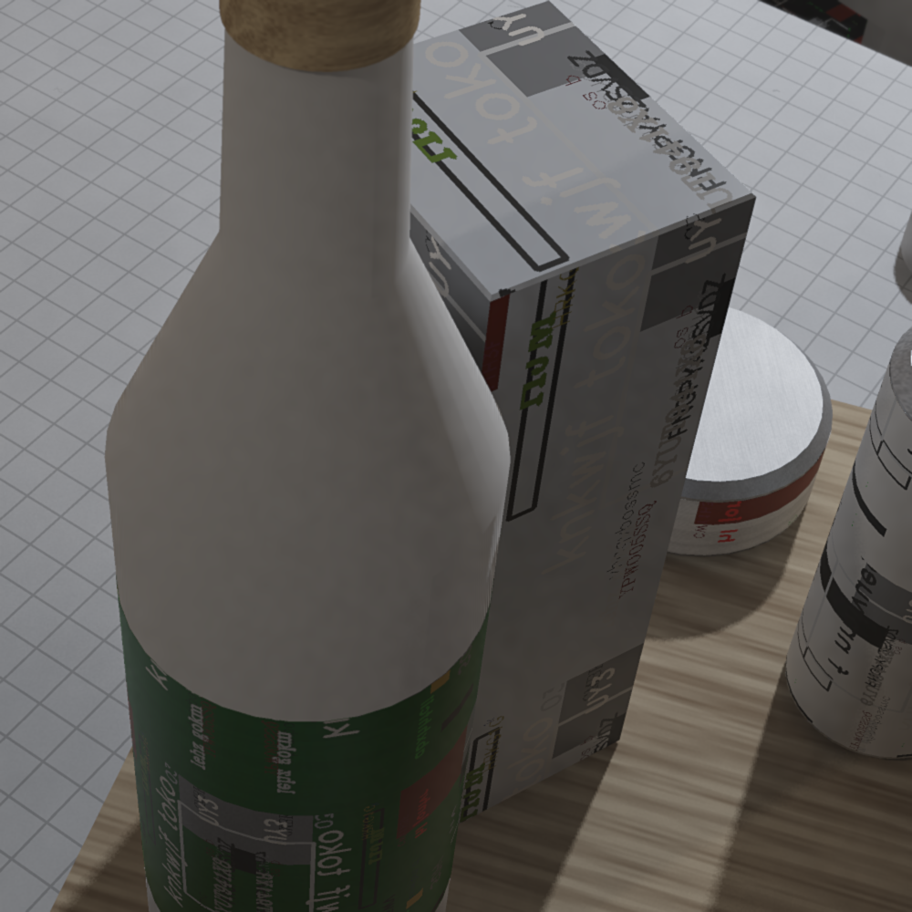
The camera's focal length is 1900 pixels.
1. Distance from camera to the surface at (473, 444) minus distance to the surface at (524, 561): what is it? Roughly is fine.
-10 cm.
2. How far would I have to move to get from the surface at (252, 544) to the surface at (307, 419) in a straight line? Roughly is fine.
3 cm.
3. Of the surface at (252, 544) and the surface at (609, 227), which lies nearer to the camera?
The surface at (252, 544).
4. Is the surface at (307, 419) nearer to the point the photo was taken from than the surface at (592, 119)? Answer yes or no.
Yes.
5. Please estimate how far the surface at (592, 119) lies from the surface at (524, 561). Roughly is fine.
10 cm.
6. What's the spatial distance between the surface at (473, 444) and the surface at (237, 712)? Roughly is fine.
7 cm.
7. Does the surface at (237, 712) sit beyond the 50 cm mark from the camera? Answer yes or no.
No.
